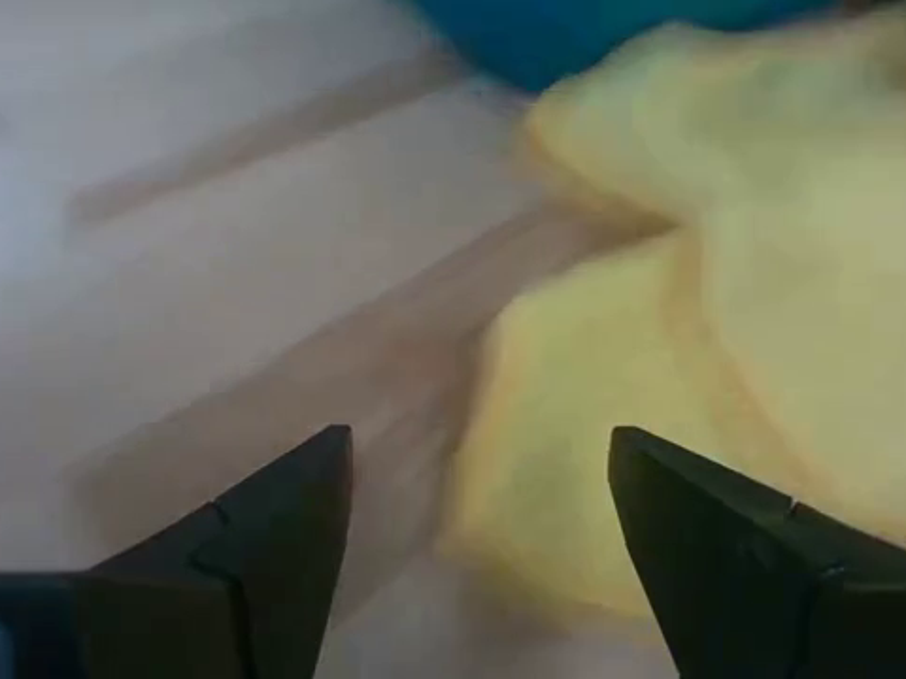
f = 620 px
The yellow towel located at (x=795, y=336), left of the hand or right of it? right
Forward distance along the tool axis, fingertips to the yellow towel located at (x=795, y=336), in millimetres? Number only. 42
